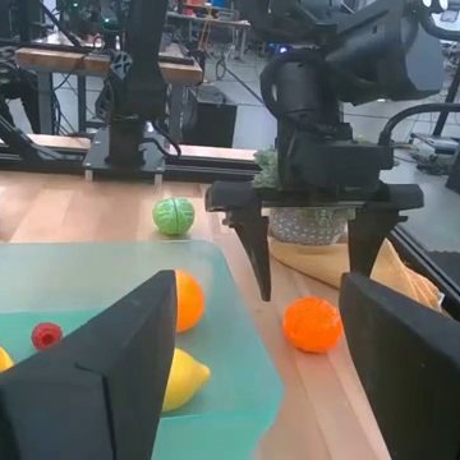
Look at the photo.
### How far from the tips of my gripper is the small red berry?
27.3 cm.

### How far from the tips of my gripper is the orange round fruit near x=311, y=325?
26.9 cm.

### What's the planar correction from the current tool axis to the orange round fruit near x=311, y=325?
Right by 7.5 cm and down by 15.1 cm.

